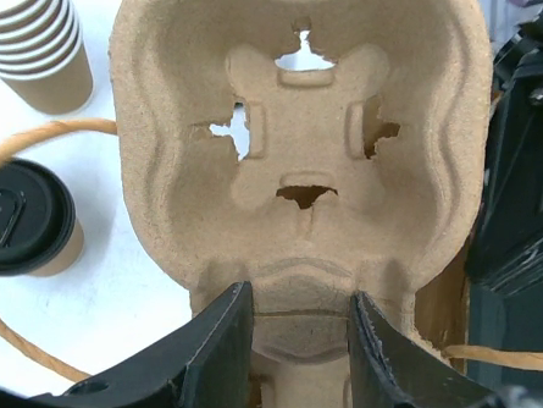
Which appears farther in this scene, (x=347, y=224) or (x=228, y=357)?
(x=347, y=224)

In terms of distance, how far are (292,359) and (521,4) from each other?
62.3 centimetres

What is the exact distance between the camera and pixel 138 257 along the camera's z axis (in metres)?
0.46

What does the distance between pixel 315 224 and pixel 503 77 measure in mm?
98

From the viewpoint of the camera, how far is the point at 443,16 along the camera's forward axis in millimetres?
130

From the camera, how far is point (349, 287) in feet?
0.48

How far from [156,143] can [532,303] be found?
0.47 metres

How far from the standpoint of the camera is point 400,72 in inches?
6.04

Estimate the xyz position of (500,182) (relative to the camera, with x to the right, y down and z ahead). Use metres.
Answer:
(0.088, -0.008, 0.178)

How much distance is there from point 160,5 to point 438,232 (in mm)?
100

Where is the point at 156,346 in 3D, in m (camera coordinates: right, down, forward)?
(-0.023, 0.029, 0.097)

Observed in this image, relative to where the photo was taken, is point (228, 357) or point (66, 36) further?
point (66, 36)

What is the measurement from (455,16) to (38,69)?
35.8 centimetres

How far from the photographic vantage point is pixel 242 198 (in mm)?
176

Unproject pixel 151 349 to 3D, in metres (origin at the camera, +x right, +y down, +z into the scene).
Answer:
(-0.023, 0.029, 0.094)

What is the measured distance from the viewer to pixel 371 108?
0.17m

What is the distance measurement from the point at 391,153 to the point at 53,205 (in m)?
0.28

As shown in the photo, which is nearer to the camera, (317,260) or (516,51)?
(317,260)

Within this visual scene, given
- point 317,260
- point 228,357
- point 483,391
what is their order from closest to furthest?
1. point 483,391
2. point 228,357
3. point 317,260

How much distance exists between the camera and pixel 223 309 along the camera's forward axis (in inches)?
4.75

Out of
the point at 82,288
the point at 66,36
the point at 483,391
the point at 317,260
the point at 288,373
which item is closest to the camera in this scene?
the point at 483,391

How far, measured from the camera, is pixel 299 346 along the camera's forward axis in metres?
0.15

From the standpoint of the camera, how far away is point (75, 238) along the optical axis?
16.29 inches
